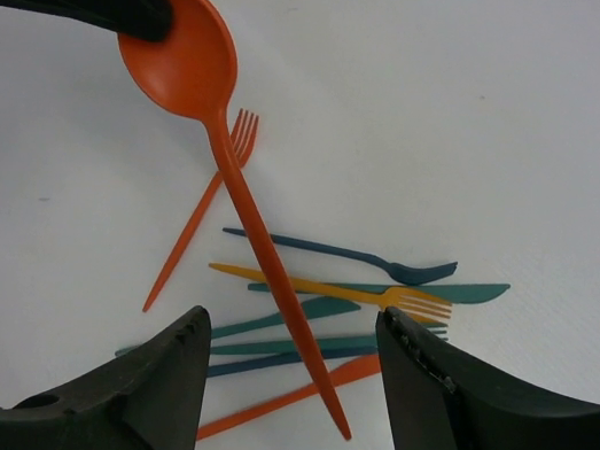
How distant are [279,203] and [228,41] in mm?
215

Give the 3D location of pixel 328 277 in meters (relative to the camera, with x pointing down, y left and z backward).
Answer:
(0.039, -0.021, -0.333)

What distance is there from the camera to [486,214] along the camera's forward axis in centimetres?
32.9

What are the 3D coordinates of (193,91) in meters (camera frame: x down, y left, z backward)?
(-0.045, 0.036, -0.155)

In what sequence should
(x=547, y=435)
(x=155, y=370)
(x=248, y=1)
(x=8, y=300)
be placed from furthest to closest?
1. (x=248, y=1)
2. (x=8, y=300)
3. (x=155, y=370)
4. (x=547, y=435)

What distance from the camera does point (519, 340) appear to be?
1.000ft

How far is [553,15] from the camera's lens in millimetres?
361

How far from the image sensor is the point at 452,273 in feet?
1.053

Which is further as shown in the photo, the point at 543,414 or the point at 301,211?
the point at 301,211

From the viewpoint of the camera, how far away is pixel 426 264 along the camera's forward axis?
32.6cm

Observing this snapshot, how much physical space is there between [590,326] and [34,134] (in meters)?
0.467

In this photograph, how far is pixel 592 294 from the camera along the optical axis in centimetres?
30.6

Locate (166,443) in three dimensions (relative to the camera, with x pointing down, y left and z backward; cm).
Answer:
(4.8, 2.9, -9.6)

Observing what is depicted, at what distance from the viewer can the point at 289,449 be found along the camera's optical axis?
307mm

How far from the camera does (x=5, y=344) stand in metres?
0.355

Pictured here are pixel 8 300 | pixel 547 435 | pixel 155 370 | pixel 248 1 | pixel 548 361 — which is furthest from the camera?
pixel 248 1

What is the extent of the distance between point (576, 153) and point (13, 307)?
1.491ft

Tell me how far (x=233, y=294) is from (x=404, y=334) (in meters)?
0.238

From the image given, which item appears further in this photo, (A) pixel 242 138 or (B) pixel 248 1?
(B) pixel 248 1

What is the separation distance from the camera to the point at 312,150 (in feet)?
1.179

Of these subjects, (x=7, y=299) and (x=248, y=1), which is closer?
(x=7, y=299)

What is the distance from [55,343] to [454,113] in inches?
14.19
